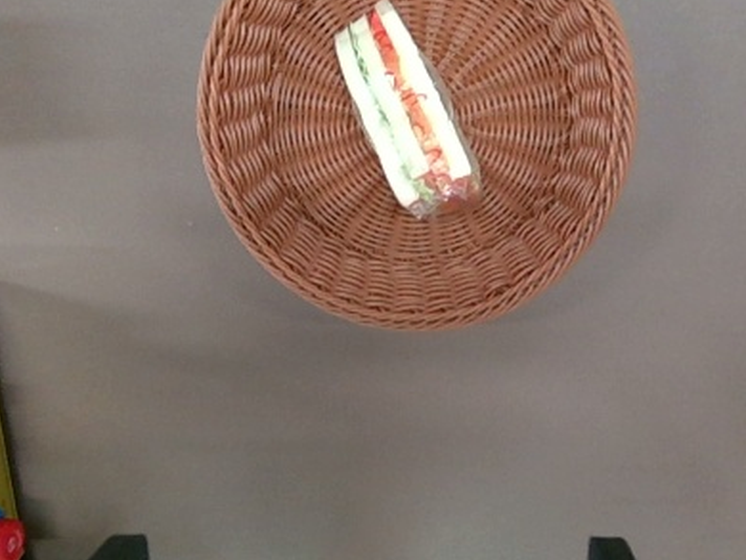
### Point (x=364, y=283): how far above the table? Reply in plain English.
Its height is 35 millimetres.

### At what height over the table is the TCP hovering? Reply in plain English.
I'd estimate 428 millimetres.

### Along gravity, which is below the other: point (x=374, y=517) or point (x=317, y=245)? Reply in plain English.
It's point (x=374, y=517).

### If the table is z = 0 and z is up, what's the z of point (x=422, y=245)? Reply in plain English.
It's 15 millimetres up.

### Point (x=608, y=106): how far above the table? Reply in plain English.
It's 53 millimetres up.

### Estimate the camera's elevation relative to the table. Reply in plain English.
The camera is at 563 millimetres.

